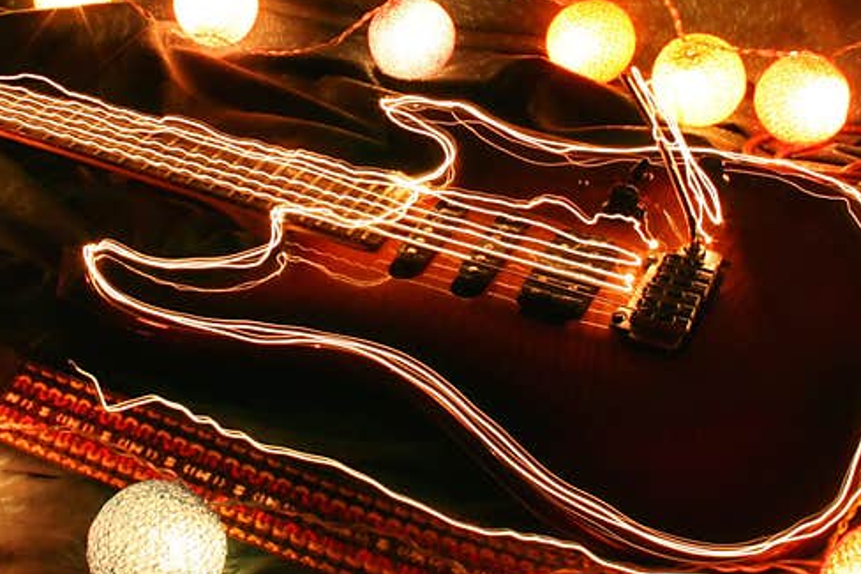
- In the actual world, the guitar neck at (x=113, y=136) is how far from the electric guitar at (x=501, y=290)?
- Around 14.0 in, point to point.
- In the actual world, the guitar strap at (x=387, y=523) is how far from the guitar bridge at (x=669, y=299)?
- Around 9.2 in, point to point.
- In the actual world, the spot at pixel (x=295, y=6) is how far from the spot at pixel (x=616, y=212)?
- Around 19.6 in, point to point.
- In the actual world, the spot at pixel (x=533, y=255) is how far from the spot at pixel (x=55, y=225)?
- Around 15.8 in, point to point.
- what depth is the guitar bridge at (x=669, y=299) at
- It's 35.8 in away.
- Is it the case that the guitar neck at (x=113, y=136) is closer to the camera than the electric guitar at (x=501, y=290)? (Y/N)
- N
